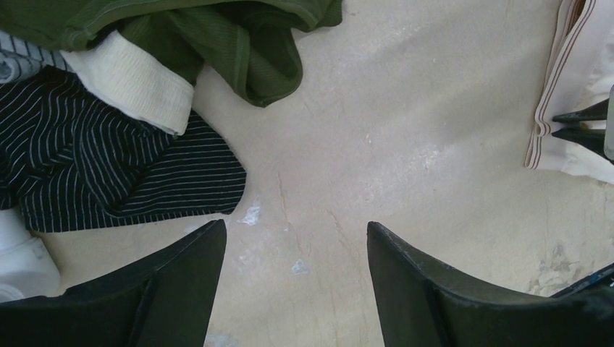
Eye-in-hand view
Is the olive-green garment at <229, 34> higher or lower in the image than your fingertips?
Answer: higher
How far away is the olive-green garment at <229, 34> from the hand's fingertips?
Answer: 5.0 in
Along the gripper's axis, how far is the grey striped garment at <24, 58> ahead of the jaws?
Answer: 4.1 in
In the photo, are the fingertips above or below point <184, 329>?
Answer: above
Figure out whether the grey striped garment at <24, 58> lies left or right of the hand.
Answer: left
